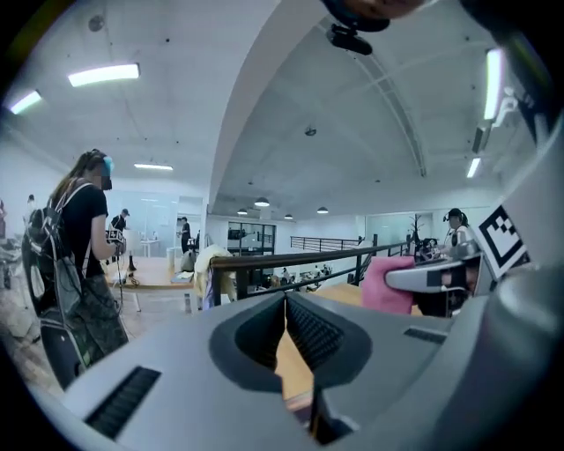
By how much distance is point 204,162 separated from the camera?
3956 millimetres

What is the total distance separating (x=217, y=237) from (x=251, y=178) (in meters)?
3.07

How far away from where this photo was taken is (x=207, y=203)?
15.501 feet

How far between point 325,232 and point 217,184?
18.245ft

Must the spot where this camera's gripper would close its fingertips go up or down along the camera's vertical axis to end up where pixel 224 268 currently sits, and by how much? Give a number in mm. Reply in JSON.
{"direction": "down", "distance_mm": 181}

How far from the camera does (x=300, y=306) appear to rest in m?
0.09

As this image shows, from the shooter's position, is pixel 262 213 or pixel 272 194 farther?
pixel 262 213

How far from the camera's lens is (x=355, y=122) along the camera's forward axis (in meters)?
2.14

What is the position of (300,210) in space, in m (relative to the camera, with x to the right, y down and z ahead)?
(0.915, -0.763, 6.693)

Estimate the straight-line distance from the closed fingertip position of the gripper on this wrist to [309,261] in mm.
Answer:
944

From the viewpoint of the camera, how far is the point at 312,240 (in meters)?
6.77

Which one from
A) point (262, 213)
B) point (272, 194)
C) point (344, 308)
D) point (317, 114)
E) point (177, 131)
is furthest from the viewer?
point (262, 213)

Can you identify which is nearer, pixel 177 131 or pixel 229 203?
pixel 177 131

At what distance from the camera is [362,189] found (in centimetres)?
469.7

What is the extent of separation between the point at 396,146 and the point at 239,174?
4.84 m

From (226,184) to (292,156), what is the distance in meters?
3.06

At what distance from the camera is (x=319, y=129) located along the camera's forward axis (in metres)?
2.48

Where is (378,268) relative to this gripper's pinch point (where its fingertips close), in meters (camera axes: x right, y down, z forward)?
(0.136, 0.010, 0.058)

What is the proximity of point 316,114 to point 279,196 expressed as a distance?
4138mm

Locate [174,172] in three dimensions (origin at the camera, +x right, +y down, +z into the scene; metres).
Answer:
(-4.035, -2.029, 4.006)

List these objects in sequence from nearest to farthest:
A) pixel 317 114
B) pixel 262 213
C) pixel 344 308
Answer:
pixel 344 308 < pixel 317 114 < pixel 262 213

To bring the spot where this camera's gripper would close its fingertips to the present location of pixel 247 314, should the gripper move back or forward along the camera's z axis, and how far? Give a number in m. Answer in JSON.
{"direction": "back", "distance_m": 0.040}

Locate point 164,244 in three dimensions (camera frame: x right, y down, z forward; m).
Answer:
(-3.938, 0.622, 3.569)

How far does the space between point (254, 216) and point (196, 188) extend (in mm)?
3032

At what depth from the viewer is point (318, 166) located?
12.532ft

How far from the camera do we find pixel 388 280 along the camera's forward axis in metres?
0.15

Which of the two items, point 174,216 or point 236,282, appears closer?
point 236,282
